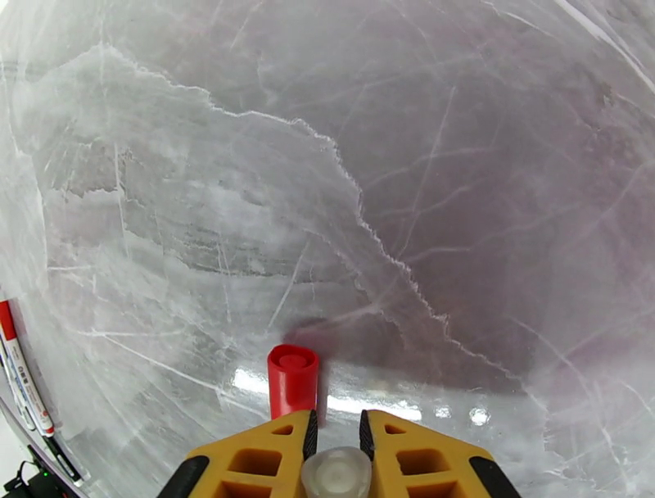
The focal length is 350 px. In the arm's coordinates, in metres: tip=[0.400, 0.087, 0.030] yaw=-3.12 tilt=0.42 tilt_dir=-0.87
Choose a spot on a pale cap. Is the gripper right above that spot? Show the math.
Pale cap: pixel (336, 476)
Spot straight below the gripper: (359, 387)
Gap right in the picture ≈ 0.005 m, after correcting for the viewing angle (in raw pixels, the point is left of the landing spot)
Gap up in the picture ≈ 0.006 m, after correcting for the viewing angle (in raw pixels, the point is below the landing spot)
Picture right, in the arm's axes = (cos(yaw), sin(yaw)) = (cos(-3.12), sin(-3.12)) = (-1.000, -0.022)
Picture up, in the arm's axes = (-sin(yaw), cos(yaw)) = (0.022, -1.000)
Move = gap right × picture right + gap up × picture up = 0.005 × (-1.000, -0.022) + 0.006 × (0.022, -1.000) = (-0.005, -0.006) m
Target = tip + move = (0.400, 0.087) + (-0.005, -0.006) = (0.395, 0.081) m
Length of the move = √((-0.005)² + (-0.006)²) = 0.008 m
Lined up (within 0.02 m)? 0.008 < 0.02, so yes
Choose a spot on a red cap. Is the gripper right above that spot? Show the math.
Red cap: pixel (293, 382)
Spot straight below the gripper: (359, 387)
Gap right in the picture ≈ -0.018 m
Gap up in the picture ≈ 0.007 m
Picture right, in the arm's axes = (cos(yaw), sin(yaw)) = (cos(-3.12), sin(-3.12)) = (-1.000, -0.022)
Picture up, in the arm's axes = (-sin(yaw), cos(yaw)) = (0.022, -1.000)
Move = gap right × picture right + gap up × picture up = -0.018 × (-1.000, -0.022) + 0.007 × (0.022, -1.000) = (0.018, -0.007) m
Target = tip + move = (0.400, 0.087) + (0.018, -0.007) = (0.418, 0.080) m
Length of the move = √(0.018² + (-0.007)²) = 0.019 m
Lined up (within 0.02 m)? 0.019 < 0.02, so yes
